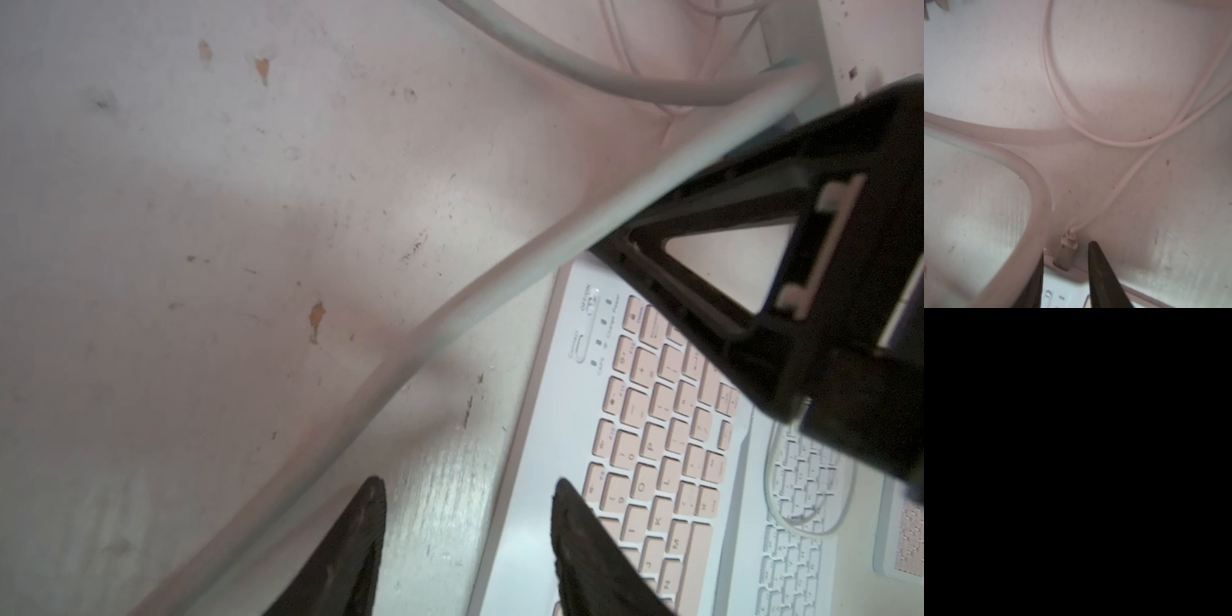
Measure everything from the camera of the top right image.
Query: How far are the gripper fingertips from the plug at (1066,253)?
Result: 0.3 cm.
